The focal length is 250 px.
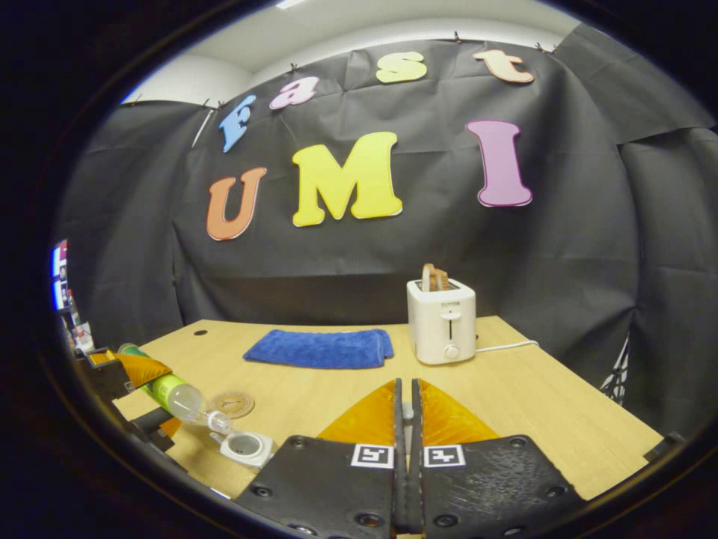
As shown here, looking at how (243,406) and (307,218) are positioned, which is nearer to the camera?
(243,406)

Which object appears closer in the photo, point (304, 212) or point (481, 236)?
point (481, 236)

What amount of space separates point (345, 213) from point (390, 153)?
9.62 inches

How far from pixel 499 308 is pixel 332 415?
1.856ft

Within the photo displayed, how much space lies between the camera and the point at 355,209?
2.328ft

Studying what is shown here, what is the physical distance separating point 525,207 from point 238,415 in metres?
0.815

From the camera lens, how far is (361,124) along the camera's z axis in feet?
2.250

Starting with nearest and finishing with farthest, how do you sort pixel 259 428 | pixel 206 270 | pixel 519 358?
pixel 259 428 → pixel 519 358 → pixel 206 270

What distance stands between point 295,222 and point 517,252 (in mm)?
677

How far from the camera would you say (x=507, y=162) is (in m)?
0.506

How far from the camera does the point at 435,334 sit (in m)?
0.424

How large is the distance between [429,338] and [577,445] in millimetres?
340

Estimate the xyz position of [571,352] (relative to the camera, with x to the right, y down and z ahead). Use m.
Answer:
(0.590, 0.256, 0.463)

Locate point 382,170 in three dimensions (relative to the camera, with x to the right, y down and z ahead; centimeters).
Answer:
(5.7, -32.9, 66.7)

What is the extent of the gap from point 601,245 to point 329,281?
814mm

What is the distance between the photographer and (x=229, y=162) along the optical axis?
878mm

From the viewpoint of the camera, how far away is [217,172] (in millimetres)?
900

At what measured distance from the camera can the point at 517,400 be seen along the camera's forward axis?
25.8 centimetres

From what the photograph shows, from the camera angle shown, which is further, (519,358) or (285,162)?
(285,162)

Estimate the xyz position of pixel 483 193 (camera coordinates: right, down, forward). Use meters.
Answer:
(0.307, -0.231, 0.549)

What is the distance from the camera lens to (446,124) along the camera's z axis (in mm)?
585

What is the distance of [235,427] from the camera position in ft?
0.892

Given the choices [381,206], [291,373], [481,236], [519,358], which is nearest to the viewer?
[519,358]
